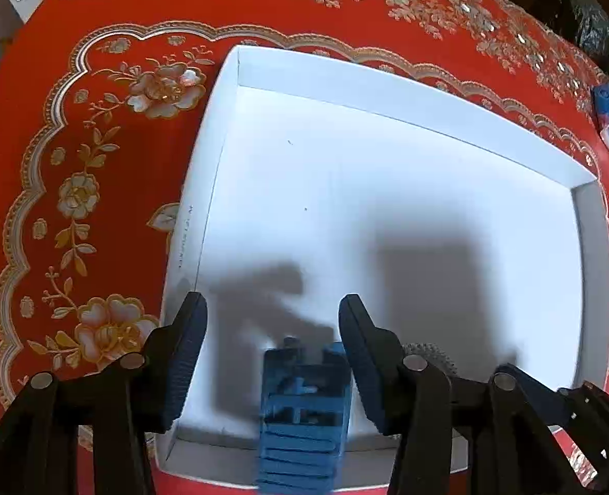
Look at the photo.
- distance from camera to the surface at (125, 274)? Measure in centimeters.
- The camera is 13.9 centimeters from the surface at (125, 274).
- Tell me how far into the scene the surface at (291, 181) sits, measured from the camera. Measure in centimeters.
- Its depth is about 16.4 centimeters.
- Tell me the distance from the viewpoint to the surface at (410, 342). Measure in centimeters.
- Somewhere near 16.0 centimeters.
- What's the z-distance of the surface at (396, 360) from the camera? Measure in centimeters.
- Estimated at 8.3 centimeters.
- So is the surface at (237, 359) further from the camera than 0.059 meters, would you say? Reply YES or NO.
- YES
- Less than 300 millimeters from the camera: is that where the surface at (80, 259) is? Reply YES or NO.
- YES
